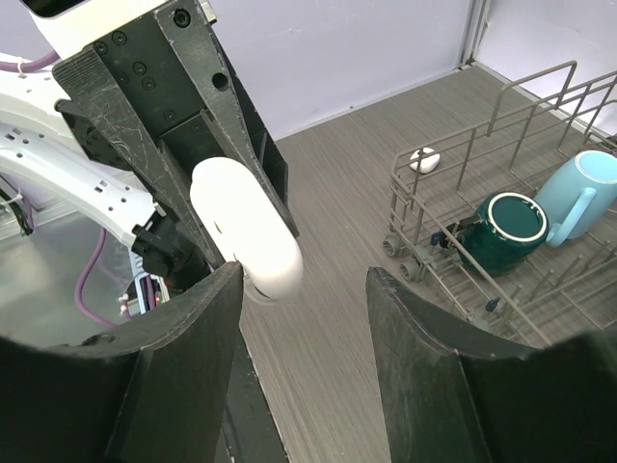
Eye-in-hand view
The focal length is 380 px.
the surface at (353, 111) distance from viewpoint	87.2 cm
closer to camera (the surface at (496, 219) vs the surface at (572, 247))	the surface at (496, 219)
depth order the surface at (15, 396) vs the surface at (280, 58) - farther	the surface at (280, 58)
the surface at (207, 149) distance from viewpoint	21.1 cm
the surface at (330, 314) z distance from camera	52.6 cm
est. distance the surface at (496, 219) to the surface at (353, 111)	51.3 cm
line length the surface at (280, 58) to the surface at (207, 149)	59.5 cm
